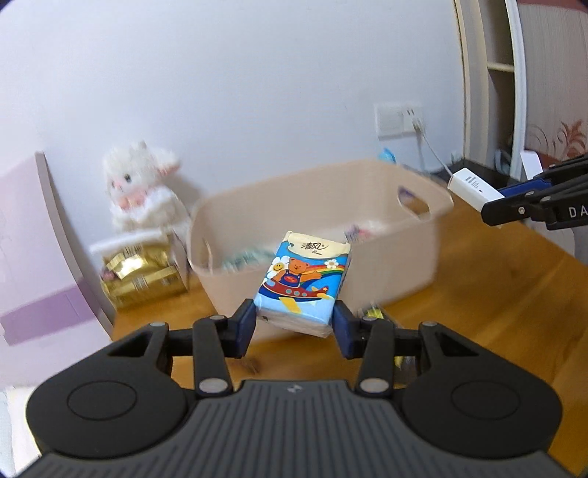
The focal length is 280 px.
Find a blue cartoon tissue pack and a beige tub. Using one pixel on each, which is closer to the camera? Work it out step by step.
Blue cartoon tissue pack: at (303, 283), depth ~ 15.6 cm
Beige tub: at (386, 265), depth ~ 26.8 cm
Compare the depths: 15.6 < 26.8
Closer to the camera: blue cartoon tissue pack
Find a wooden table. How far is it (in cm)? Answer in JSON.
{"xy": [496, 287], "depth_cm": 30.0}
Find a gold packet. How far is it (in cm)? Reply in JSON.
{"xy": [142, 279], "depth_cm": 36.5}
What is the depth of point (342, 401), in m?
0.06
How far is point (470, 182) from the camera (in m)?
0.19
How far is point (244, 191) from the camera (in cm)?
39.7
